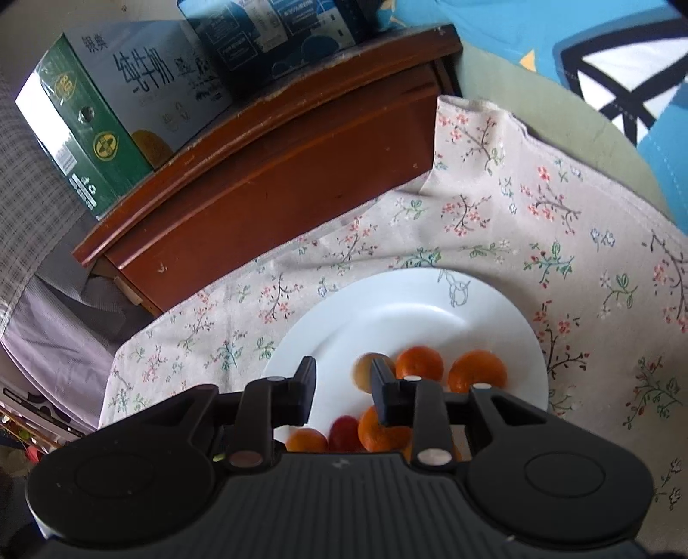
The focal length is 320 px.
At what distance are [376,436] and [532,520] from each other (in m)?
0.138

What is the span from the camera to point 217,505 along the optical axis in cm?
4.1

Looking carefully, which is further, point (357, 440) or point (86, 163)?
point (86, 163)

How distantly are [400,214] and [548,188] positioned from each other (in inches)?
6.17

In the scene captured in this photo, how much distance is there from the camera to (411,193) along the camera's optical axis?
1.068 feet

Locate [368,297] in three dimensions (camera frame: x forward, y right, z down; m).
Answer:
(0.260, 0.020, 0.014)

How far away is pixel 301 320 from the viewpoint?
0.885 feet

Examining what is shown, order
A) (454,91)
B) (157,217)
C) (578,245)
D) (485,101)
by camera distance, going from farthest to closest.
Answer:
(157,217) > (454,91) > (485,101) > (578,245)

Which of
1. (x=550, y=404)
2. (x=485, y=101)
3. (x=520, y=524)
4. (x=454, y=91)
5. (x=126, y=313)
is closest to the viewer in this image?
(x=520, y=524)

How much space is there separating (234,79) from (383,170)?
34.5cm

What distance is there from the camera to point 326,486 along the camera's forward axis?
0.049 metres

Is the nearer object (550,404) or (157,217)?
(550,404)

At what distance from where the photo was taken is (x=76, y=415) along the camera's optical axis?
18.82 inches

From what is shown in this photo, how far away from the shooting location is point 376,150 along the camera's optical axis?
305 mm

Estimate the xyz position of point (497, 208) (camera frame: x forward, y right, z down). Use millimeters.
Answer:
(268, 141, -66)

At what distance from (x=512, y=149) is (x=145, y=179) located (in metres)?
0.336

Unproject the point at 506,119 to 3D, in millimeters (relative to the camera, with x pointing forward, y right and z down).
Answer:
(216, 134, -132)

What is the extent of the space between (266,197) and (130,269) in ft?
0.671

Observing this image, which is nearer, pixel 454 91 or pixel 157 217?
pixel 454 91

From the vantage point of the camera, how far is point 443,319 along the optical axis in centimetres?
22.0

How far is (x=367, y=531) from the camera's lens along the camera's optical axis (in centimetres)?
3.8

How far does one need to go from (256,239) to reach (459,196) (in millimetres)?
223

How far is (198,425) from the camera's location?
0.215ft
